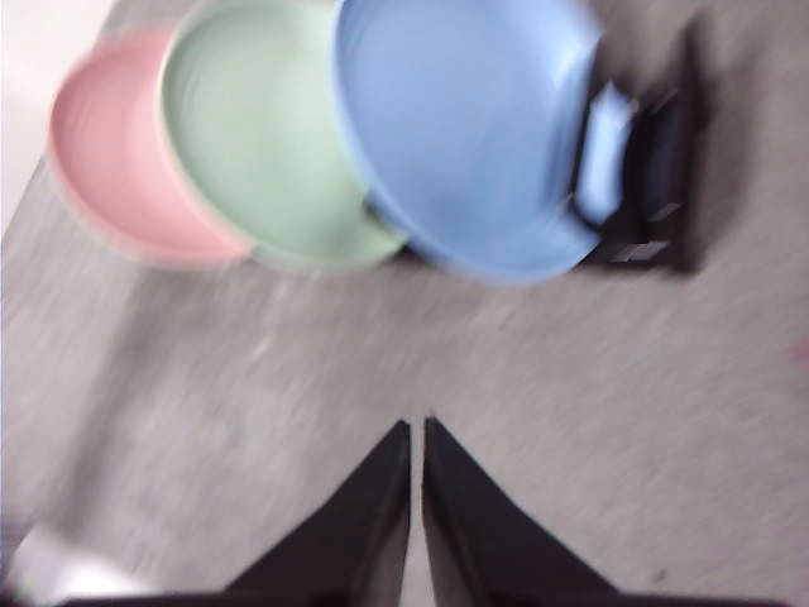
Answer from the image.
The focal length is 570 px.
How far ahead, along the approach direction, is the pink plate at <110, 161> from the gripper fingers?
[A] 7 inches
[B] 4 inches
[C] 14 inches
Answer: C
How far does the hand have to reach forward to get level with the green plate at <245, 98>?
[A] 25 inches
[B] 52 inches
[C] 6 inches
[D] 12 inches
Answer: D
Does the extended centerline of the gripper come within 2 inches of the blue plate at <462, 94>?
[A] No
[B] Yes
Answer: A
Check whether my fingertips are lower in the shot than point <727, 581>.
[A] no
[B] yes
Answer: A
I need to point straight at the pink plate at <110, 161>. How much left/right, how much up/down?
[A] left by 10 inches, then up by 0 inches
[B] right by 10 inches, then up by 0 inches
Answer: A
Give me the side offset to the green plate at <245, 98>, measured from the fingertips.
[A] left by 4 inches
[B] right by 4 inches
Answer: A
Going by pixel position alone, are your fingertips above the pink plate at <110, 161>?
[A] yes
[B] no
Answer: B
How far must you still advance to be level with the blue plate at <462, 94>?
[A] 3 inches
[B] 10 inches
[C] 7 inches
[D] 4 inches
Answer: B
